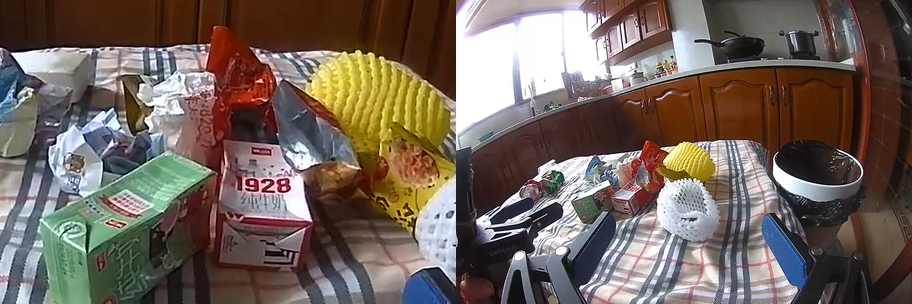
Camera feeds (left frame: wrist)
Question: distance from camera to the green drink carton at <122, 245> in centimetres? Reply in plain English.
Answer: Estimated at 19.5 cm.

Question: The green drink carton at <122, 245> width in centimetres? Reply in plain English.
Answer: About 5.0 cm across.

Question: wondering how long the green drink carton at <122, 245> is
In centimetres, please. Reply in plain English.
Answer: Somewhere around 9.0 cm.

